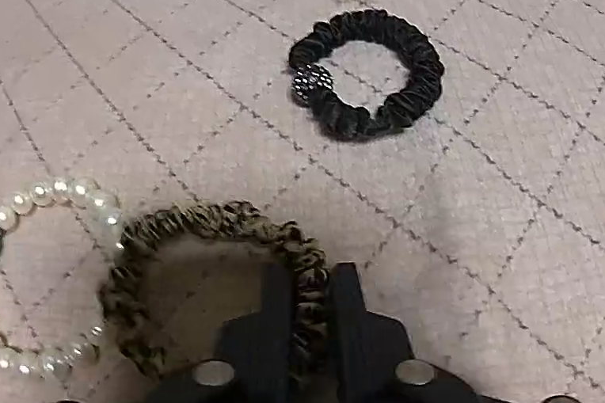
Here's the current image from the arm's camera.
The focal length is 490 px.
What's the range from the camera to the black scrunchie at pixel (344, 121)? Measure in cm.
15.1
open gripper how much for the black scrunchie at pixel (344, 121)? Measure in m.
0.050
